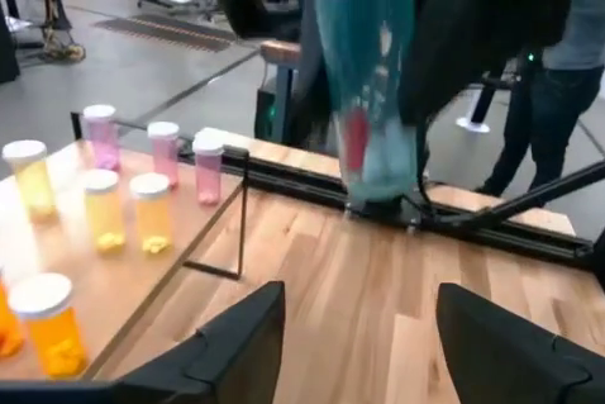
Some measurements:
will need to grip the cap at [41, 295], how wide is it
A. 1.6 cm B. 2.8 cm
B. 2.8 cm
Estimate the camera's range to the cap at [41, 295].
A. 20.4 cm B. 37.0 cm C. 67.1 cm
A. 20.4 cm
